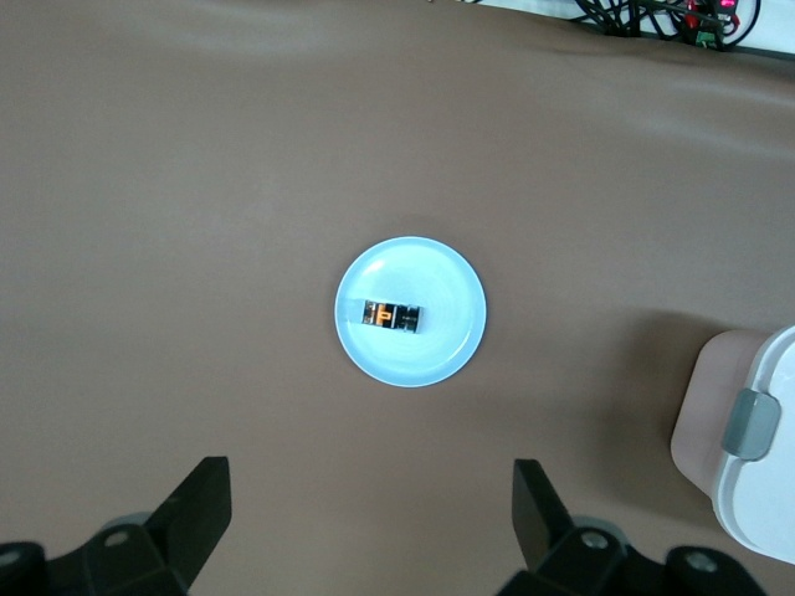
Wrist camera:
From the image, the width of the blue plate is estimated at 0.188 metres.
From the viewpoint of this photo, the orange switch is 0.575 metres away.
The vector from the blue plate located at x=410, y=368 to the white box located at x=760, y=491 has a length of 0.379 metres.
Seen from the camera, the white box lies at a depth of 0.458 metres.
